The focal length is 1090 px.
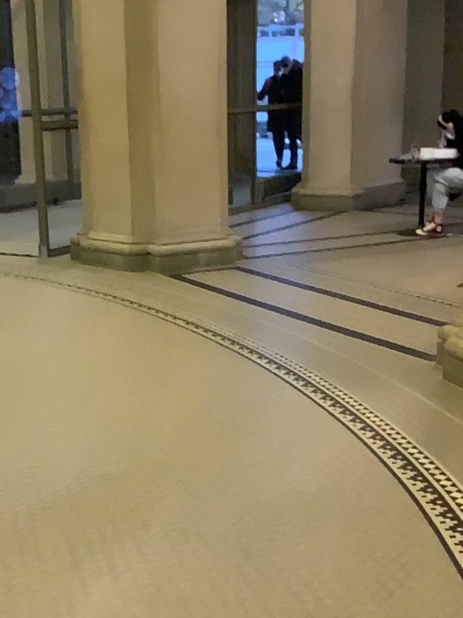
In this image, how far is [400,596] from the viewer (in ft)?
10.6

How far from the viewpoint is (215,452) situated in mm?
4476

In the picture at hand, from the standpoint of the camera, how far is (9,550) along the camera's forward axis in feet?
11.7

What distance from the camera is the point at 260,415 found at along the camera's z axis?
16.1 ft

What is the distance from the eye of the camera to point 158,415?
4.91m

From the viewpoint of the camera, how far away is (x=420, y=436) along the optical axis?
465 centimetres

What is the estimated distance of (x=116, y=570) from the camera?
3.41 meters

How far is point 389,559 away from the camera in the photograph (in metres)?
3.48

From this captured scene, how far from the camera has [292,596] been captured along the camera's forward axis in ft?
10.6
